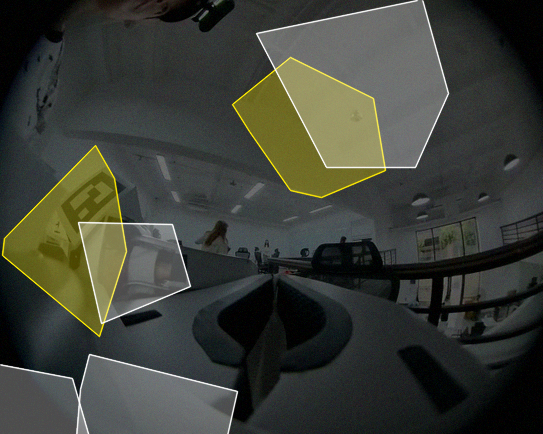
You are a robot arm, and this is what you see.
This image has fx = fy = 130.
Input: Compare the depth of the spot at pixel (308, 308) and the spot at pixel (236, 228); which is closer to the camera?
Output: The spot at pixel (308, 308)
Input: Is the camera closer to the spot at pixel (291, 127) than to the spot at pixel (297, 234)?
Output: Yes
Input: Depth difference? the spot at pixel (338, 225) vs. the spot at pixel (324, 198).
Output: 233 centimetres
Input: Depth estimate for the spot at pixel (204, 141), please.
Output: 135 centimetres
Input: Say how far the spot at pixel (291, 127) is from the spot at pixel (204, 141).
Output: 165 centimetres
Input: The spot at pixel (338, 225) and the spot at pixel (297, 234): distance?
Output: 184 centimetres
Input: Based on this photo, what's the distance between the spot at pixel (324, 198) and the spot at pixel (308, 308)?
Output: 274 centimetres
